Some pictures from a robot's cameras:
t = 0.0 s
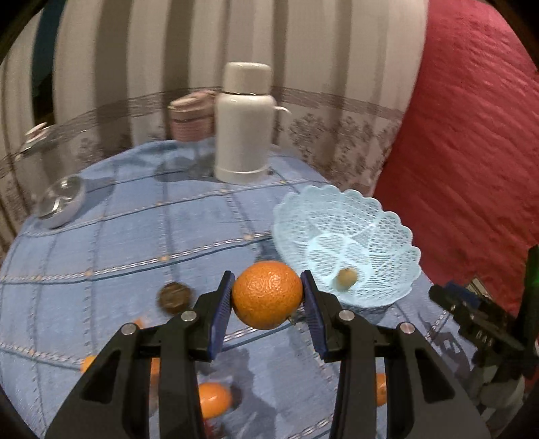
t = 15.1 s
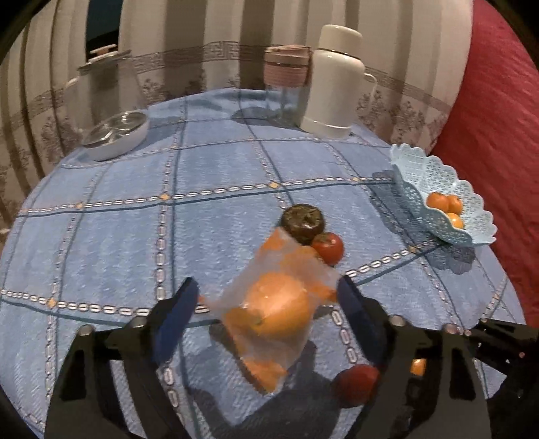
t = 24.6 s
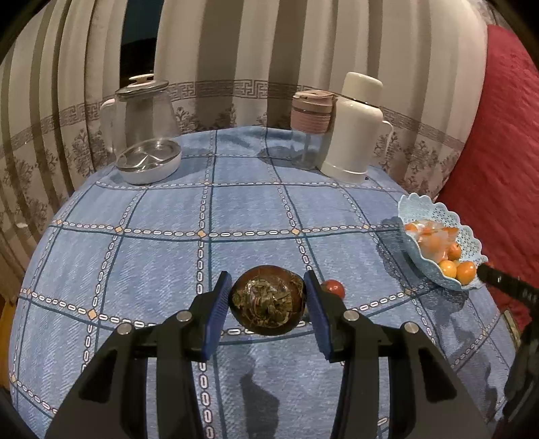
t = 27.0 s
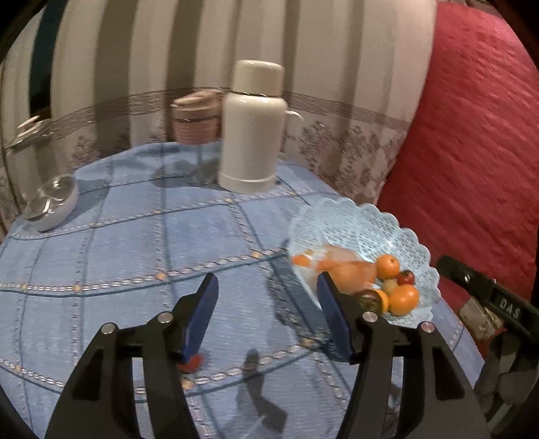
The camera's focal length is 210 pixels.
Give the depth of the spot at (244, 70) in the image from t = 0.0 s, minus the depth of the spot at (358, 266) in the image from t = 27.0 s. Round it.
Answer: 13 centimeters
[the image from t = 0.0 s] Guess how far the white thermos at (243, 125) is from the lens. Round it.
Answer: 35 centimeters
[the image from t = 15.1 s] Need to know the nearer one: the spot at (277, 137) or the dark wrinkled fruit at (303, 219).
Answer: The dark wrinkled fruit at (303, 219)
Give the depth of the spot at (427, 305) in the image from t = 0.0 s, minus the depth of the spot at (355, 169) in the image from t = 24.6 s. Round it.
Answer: -20 centimeters
